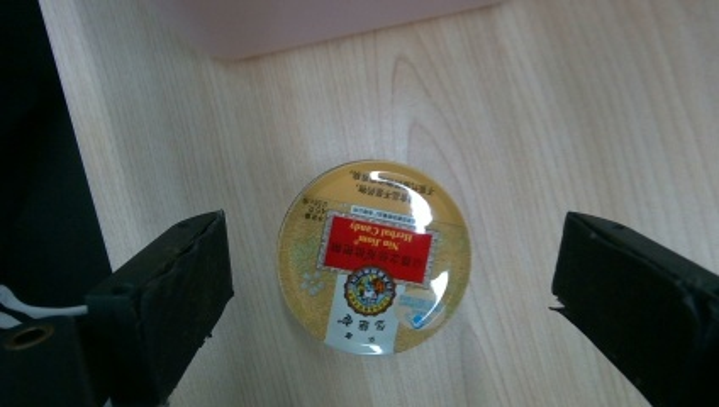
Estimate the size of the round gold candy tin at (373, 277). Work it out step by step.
Actual size ≈ 6.8 cm
Edges: (373, 161), (373, 353)
Apparent size = 353 - 161 = 192 px
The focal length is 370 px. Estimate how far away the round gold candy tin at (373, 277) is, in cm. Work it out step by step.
Distance = focal length · actual size / apparent size = 370 · 6.8 / 192 = 13.1 cm
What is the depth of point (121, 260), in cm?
14.6
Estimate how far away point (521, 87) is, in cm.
15.9
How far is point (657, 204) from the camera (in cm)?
16.4
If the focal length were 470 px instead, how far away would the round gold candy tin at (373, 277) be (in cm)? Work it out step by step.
Distance = focal length · actual size / apparent size = 470 · 6.8 / 192 = 16.6 cm
